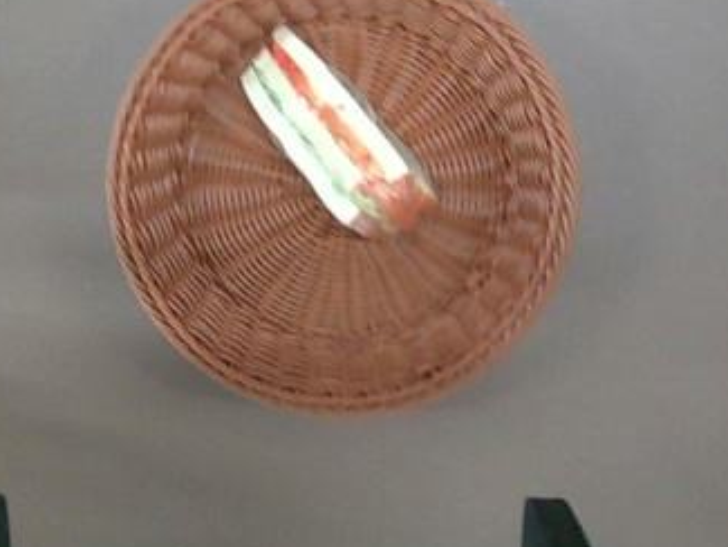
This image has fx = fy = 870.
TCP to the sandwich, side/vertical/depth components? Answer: The sandwich is 1.4 centimeters right, 5.2 centimeters up and 33.5 centimeters forward.
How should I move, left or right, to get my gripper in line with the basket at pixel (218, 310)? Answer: Left, as far as I can tell.
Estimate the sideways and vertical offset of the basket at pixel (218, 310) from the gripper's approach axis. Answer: The alignment correction needed for the basket at pixel (218, 310) in the end effector's frame is 6.7 centimeters left and 7.2 centimeters down.
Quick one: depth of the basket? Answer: The basket sits about 59.1 centimeters away.
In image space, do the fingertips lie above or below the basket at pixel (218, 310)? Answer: In the 2D image, the fingertips are below the basket at pixel (218, 310).
